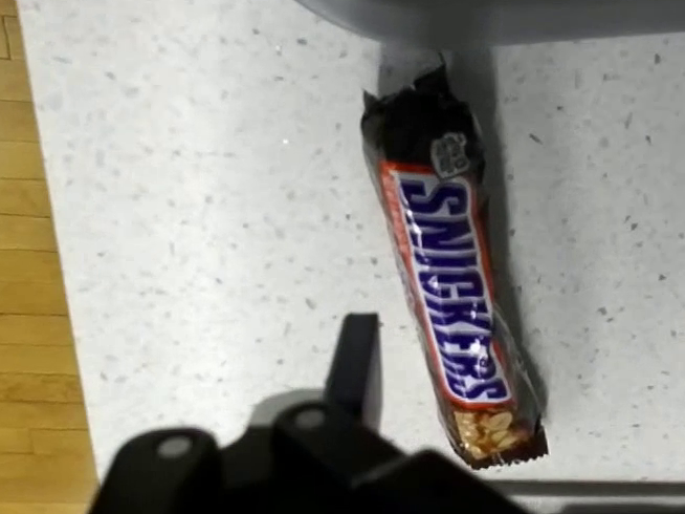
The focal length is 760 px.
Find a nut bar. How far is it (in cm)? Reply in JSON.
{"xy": [419, 128], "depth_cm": 18.9}
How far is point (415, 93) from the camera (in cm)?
19.2
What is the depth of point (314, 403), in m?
0.12
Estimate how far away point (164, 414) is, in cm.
25.6
